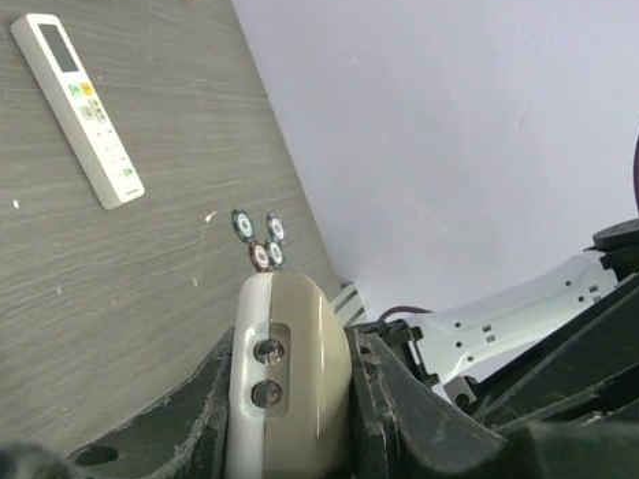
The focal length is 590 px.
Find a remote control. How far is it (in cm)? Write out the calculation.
Position in the image: (40, 34)
Opposite edges: (28, 13), (127, 201)
Size in pixels = sqrt((127 - 28)**2 + (201 - 13)**2) = 212 px
Physical size ~ 15.0 cm
Distance from the camera = focal length * physical size / size in pixels = 590 * 15.0 / 212 = 41.7 cm
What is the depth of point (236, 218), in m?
0.646
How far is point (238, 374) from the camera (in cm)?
9.9
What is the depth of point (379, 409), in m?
0.096
